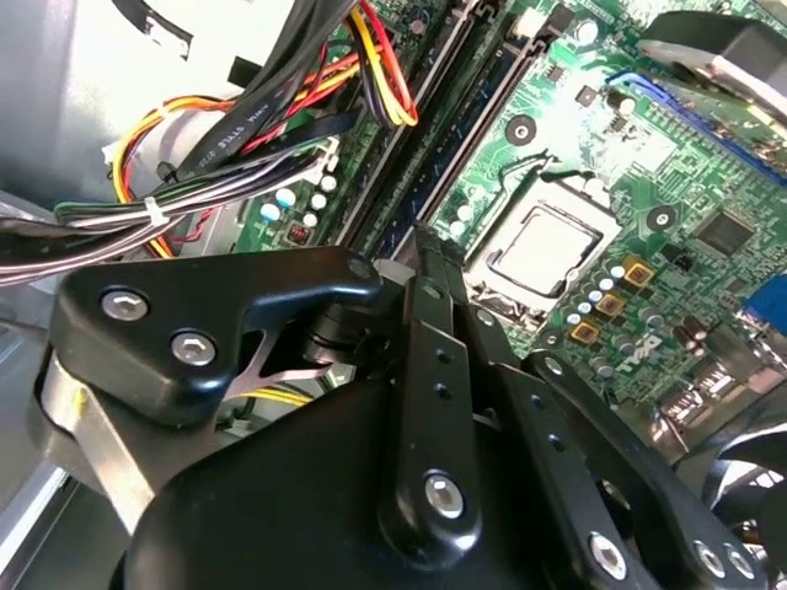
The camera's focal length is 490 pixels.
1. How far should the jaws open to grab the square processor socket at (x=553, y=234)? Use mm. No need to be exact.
Something like 59 millimeters.
